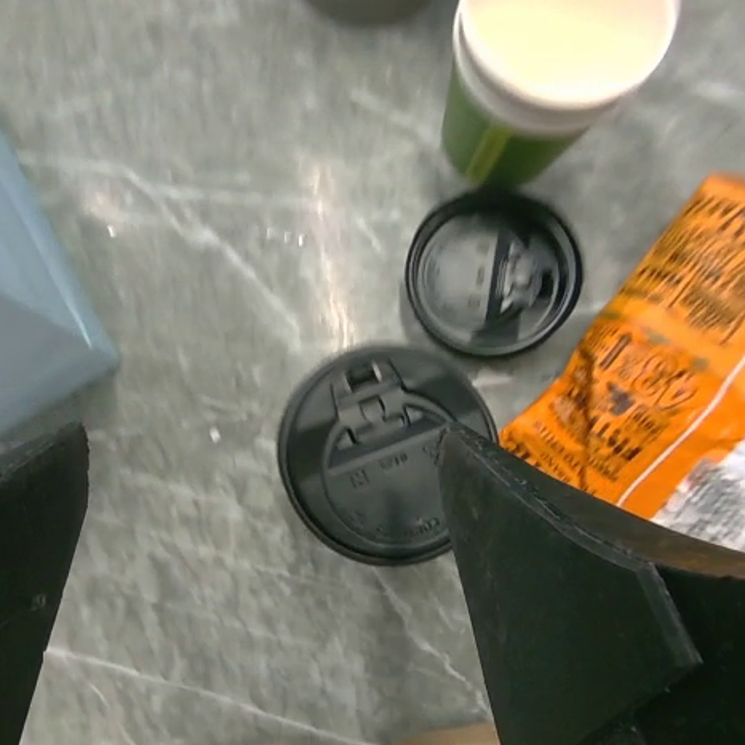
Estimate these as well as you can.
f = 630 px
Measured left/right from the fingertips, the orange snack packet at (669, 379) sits 0.20 m to the right.
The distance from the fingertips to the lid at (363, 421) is 0.11 m.
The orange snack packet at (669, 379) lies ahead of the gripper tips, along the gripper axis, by 0.11 m.
